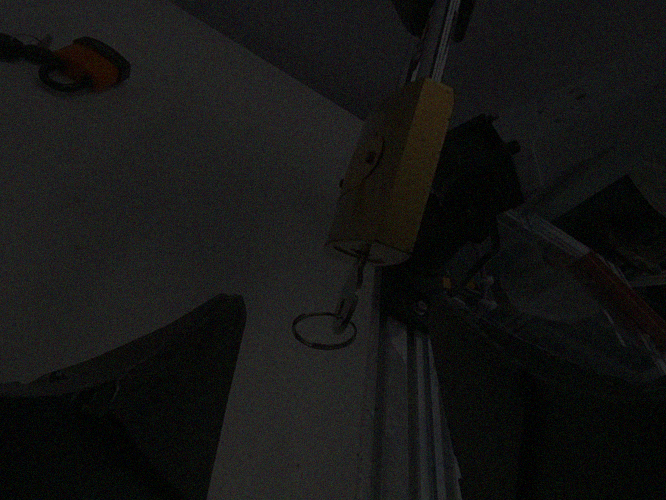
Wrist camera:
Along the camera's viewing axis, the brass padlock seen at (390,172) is 8.9 cm out.
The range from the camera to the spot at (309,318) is 31.2 cm.
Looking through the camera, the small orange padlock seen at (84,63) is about 33.7 cm away.
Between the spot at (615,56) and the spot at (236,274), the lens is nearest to the spot at (236,274).
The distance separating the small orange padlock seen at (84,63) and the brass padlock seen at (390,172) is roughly 36.1 cm.
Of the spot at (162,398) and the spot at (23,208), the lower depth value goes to the spot at (162,398).
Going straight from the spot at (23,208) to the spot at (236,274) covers 13.8 cm.
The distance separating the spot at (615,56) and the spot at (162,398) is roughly 71.7 cm.
